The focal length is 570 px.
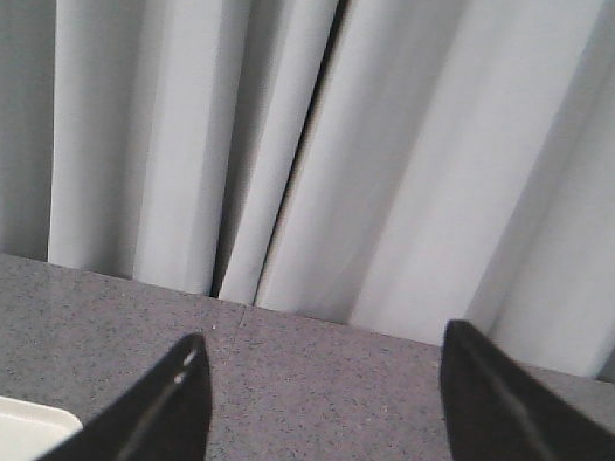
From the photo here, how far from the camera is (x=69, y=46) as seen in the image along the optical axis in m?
0.543

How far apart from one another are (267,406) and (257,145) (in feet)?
0.825

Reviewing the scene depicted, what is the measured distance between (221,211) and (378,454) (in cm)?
29.4

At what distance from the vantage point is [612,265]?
2.049 feet

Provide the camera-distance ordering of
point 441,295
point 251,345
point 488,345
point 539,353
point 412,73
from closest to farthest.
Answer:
point 488,345
point 412,73
point 251,345
point 441,295
point 539,353

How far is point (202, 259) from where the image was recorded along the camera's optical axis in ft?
2.116

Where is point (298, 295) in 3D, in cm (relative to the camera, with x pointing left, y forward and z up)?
(1.0, 66.2, -7.4)

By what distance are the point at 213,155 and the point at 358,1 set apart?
202 millimetres

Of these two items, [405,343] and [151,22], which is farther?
[405,343]

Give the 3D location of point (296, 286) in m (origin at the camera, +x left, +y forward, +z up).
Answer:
(0.012, 0.653, -0.063)

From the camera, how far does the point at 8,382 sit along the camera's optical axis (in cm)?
50.8

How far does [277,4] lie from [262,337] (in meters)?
0.337

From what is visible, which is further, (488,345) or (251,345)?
(251,345)

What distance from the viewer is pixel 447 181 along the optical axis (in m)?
0.605

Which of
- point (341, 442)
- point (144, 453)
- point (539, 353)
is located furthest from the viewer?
point (539, 353)

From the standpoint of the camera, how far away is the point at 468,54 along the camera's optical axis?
55.1 cm

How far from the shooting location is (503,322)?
0.703 meters

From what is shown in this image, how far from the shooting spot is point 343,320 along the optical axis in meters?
0.720

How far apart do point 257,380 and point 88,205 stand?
0.268m

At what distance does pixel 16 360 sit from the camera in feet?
1.738

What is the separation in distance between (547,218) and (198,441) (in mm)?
603

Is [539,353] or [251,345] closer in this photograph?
[251,345]

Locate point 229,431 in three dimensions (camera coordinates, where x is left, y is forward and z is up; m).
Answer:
(0.067, 0.510, -0.174)
